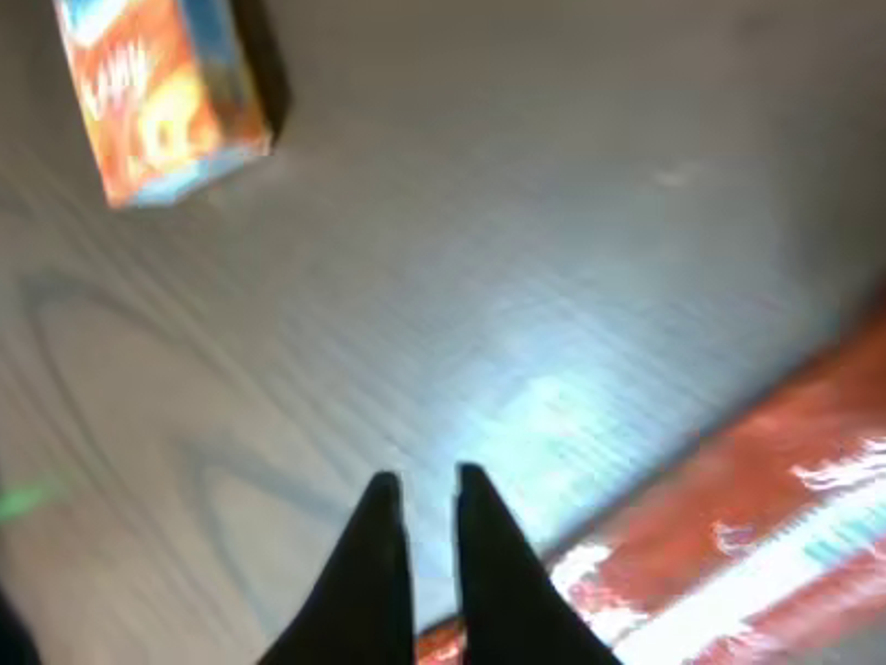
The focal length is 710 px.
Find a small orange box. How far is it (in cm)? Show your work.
Position in the image: (158, 58)
Opposite edges: (72, 79), (236, 29)
Size in pixels = √((236 − 72)² + (79 − 29)²) = 171 px
True size ≈ 5.4 cm
Depth = focal length × true size ÷ size in pixels = 710 × 5.4 ÷ 171 = 22.4 cm
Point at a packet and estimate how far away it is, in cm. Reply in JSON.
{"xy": [858, 501], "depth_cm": 13.2}
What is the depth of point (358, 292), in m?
0.210
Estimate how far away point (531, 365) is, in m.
0.182
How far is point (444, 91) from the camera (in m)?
0.188
